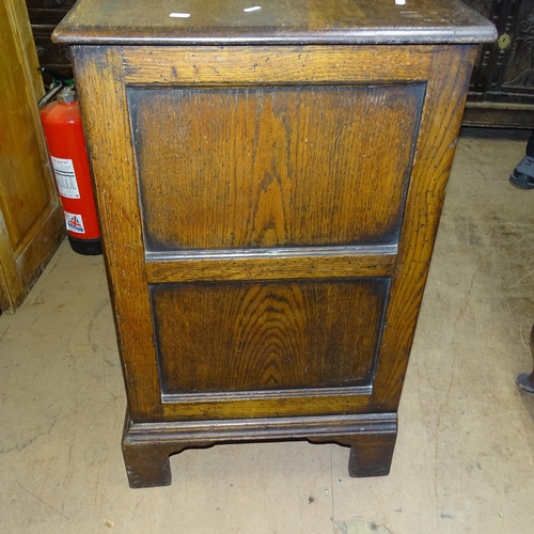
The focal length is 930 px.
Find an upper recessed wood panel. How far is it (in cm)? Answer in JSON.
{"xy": [273, 165], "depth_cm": 139.5}
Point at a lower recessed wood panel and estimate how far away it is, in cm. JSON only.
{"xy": [268, 333], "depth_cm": 158.6}
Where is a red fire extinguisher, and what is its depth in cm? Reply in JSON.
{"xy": [72, 171], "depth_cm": 226.3}
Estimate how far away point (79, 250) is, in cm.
244.7
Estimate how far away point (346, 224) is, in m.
1.464
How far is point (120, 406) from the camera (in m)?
1.950
